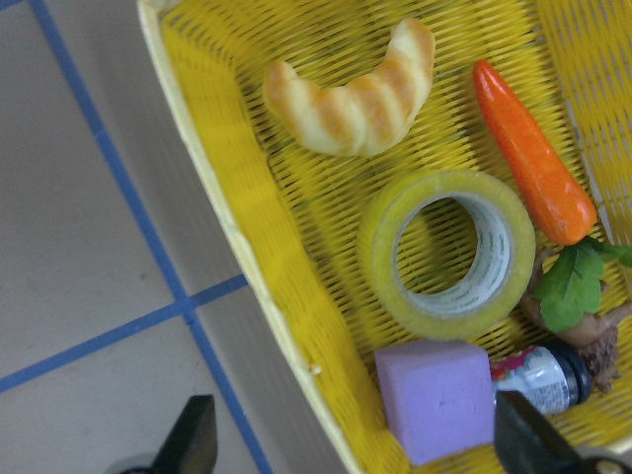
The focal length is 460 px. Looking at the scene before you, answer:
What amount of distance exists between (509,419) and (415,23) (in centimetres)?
25.3

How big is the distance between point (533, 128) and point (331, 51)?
0.486 ft

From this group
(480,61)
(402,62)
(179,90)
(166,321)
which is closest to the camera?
(179,90)

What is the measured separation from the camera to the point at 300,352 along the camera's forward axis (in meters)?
0.286

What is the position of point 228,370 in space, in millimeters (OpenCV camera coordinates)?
(-69, 103, 355)

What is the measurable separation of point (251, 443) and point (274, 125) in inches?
9.74

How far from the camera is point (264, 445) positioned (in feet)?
1.202

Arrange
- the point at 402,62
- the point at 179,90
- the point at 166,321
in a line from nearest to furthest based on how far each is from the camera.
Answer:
1. the point at 179,90
2. the point at 402,62
3. the point at 166,321

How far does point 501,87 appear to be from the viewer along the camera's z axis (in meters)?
0.313

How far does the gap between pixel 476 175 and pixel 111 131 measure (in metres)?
0.250

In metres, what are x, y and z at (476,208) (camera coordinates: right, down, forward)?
(0.110, -0.020, 0.321)

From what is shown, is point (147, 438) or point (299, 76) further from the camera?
point (147, 438)

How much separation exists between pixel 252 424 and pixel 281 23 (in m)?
0.298

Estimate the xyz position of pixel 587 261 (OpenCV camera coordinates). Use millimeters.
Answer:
(191, 17, 326)

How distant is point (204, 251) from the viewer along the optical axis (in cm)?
33.9

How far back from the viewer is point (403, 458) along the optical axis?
1.100ft

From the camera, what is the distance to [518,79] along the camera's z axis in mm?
333

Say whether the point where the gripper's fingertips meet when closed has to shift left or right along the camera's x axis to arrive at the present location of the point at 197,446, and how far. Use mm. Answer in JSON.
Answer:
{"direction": "left", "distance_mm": 44}

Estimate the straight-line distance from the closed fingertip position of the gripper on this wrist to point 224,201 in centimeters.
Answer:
15.0

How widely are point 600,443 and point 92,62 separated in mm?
438

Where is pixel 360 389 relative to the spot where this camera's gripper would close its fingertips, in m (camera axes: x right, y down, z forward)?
(0.019, 0.052, 0.170)

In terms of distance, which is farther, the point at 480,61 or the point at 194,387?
the point at 194,387

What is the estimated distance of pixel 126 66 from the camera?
0.316 m

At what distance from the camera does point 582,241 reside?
330mm

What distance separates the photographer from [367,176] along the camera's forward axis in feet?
1.107

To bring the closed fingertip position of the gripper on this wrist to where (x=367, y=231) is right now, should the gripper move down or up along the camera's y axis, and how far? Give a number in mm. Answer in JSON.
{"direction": "up", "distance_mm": 61}

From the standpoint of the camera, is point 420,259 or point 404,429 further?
point 420,259
